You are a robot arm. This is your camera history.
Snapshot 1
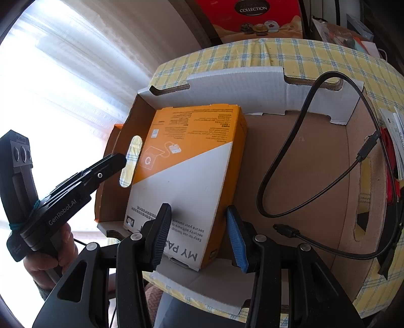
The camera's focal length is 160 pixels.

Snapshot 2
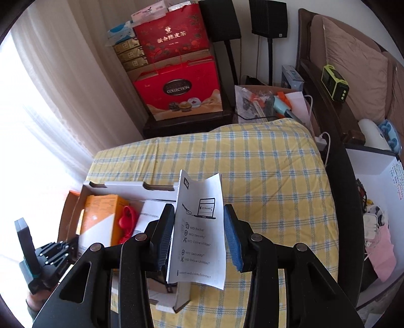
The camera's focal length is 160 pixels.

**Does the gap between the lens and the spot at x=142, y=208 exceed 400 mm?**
No

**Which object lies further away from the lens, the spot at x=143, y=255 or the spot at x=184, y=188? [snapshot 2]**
The spot at x=184, y=188

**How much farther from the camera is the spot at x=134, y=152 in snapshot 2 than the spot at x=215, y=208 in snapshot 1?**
258 mm

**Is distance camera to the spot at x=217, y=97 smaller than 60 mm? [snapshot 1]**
No

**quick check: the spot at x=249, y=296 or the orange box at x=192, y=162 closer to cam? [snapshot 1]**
The spot at x=249, y=296

